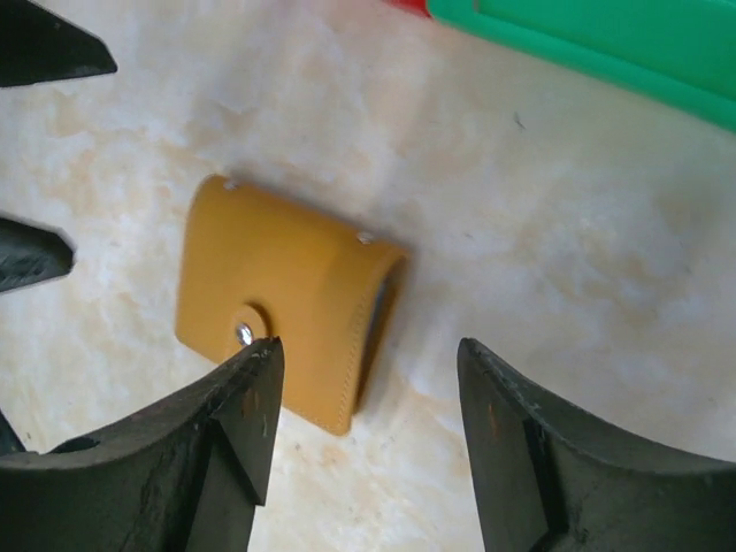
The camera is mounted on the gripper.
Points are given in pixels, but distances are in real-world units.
Prompt: Can you measure point (51, 51) to point (178, 219)? A rough figure will do. Don't use digits.
Response: Four inches

Prompt: Give me the depth of point (51, 51). A rough figure will do. Don't use digits.
Response: Seven inches

Prompt: Determine the distance from point (368, 453) to point (395, 513). A rough figure will do. Don't use digits.
Response: One inch

Prompt: Check whether the distance from the camera to point (618, 397) is below 8 inches. (yes/no)
Response: Yes

Prompt: Estimate the camera's range to point (178, 219). A rough figure will do. Don't use digits.
Response: Ten inches

Prompt: 3 inches — is point (422, 454) closer than that to the camera? (yes/no)
Response: No

Prompt: Between point (618, 397) and point (351, 493), how far is it? A rough figure will do. Don't use digits.
Response: Five inches

Prompt: How far off is point (368, 453) from whoever took this picture? A rough figure will do. Don't use digits.
Response: Eight inches

